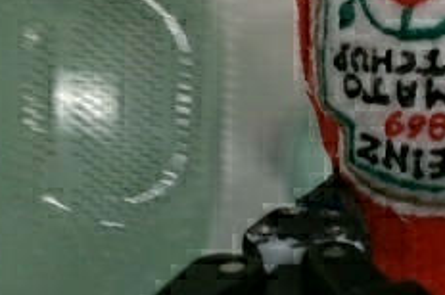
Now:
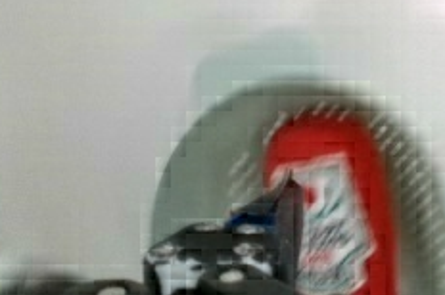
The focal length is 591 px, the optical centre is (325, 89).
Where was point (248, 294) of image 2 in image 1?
on the gripper
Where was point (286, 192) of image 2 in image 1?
on the gripper
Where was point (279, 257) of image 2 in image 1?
on the gripper
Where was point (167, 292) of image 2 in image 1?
on the gripper
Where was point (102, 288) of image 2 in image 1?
on the gripper
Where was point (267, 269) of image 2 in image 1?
on the gripper
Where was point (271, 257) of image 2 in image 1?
on the gripper
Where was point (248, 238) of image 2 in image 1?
on the gripper
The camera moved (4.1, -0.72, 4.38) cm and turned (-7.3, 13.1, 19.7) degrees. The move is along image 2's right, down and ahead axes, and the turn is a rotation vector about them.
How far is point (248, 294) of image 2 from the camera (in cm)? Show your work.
Same point in image 1: it moves with the camera, so can't triangulate
Estimated depth ≈ 9.6 cm
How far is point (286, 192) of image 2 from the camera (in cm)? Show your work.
Same point in image 1: it moves with the camera, so can't triangulate
Estimated depth ≈ 14.5 cm
